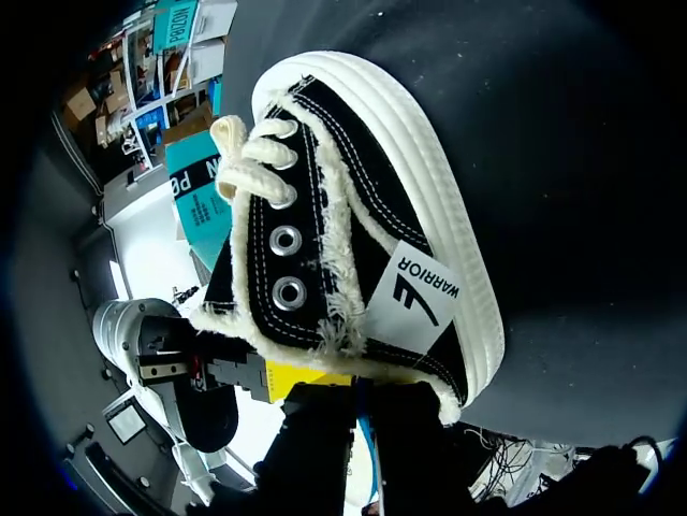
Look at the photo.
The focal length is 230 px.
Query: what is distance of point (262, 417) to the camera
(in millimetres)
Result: About 2258 mm
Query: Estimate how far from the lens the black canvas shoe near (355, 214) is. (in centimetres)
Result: About 8.4 cm
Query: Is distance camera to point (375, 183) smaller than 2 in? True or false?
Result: False
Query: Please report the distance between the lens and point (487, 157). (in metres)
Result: About 0.076 m
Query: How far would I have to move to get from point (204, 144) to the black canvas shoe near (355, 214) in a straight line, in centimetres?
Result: About 43.1 cm
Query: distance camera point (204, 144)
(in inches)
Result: About 12.0 in
